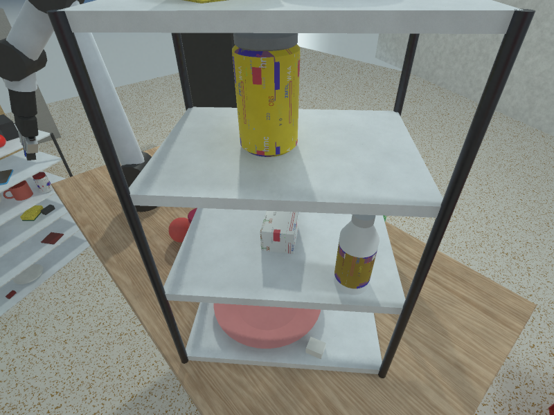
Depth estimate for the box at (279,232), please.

It's about 550 millimetres away.

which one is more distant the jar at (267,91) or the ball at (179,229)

The ball is farther.

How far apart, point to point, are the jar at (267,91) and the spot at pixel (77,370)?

Somewhere around 1717 millimetres.

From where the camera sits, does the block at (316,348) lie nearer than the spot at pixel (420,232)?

Yes.

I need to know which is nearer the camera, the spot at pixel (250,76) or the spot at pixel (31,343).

The spot at pixel (250,76) is closer.

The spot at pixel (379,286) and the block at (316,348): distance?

193 millimetres or so.

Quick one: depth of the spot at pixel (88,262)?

It's roughly 2070 millimetres from the lens.

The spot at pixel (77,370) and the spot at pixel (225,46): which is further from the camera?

The spot at pixel (225,46) is farther.

